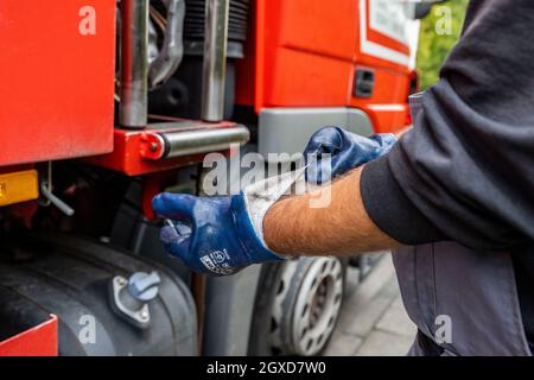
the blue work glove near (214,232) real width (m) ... 0.111
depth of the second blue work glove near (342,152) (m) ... 1.238
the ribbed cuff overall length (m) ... 0.114
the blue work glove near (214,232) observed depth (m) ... 1.179
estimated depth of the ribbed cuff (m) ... 1.007
